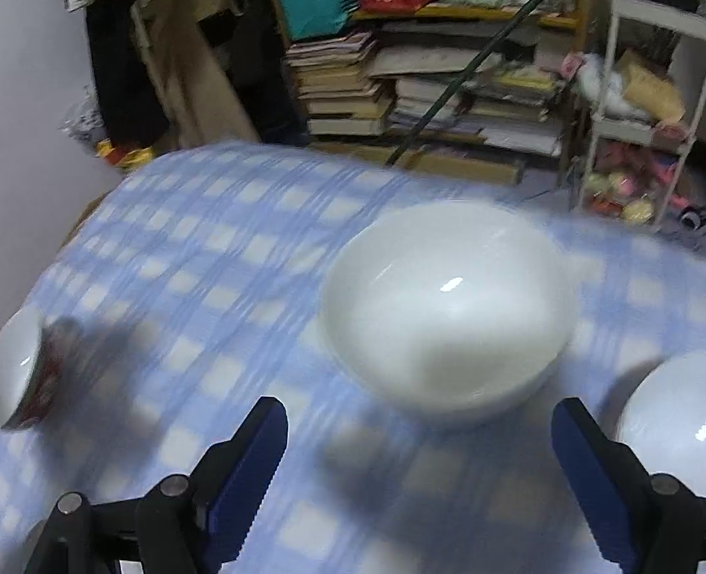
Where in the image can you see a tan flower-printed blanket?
Not found.

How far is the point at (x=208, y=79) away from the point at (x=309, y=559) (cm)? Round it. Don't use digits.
One hundred five centimetres.

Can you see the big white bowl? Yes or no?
Yes.

